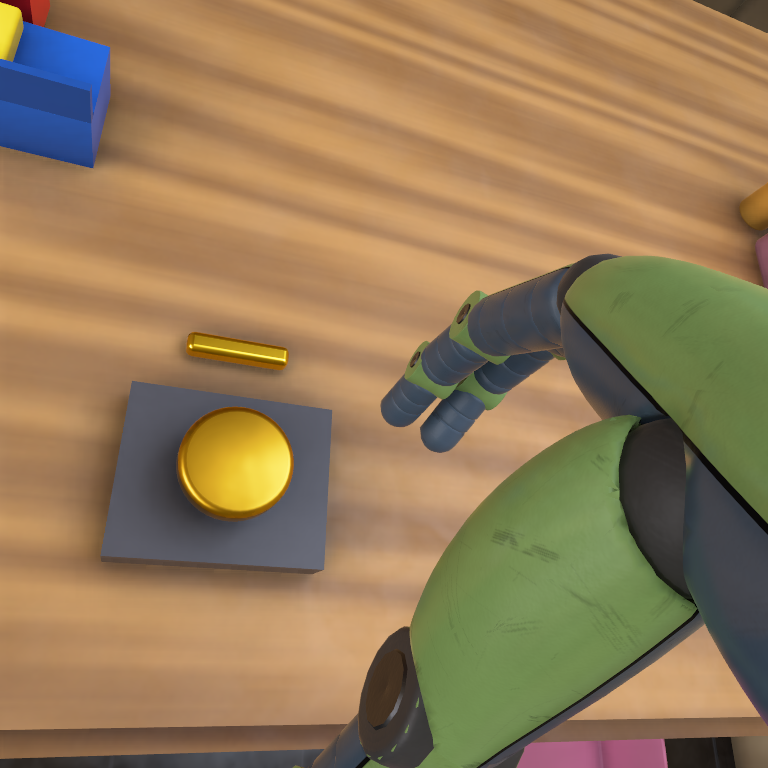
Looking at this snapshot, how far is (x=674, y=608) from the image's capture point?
0.248 feet

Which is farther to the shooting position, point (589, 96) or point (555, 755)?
point (555, 755)

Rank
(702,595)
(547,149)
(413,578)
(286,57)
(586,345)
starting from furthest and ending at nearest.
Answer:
(547,149)
(286,57)
(413,578)
(586,345)
(702,595)

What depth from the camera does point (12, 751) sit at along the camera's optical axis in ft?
1.03

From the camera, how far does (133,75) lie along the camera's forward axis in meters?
0.44

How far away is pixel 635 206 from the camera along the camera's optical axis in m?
0.58

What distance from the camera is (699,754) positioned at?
4.479ft

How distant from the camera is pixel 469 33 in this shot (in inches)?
23.05

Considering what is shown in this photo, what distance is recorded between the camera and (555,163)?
565mm

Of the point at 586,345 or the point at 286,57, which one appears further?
the point at 286,57

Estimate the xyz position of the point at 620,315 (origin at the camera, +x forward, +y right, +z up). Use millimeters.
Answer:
(98, 36, 10)

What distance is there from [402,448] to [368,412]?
0.03 metres

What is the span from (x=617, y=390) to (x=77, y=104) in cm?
36.7

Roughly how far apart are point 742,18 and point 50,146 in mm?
1904

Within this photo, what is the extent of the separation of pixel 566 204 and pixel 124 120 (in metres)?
0.35

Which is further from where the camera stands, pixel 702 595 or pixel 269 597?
pixel 269 597

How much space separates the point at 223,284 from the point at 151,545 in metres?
0.17

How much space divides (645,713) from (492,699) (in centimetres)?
38.9

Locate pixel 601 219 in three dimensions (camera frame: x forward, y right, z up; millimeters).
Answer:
(560, 187, 142)

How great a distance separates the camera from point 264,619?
347 millimetres

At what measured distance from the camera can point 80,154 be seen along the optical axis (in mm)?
394

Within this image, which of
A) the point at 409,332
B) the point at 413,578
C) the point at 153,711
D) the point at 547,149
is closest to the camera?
the point at 153,711

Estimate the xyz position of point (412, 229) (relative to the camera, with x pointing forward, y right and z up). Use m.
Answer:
(0.480, 0.021, 0.114)
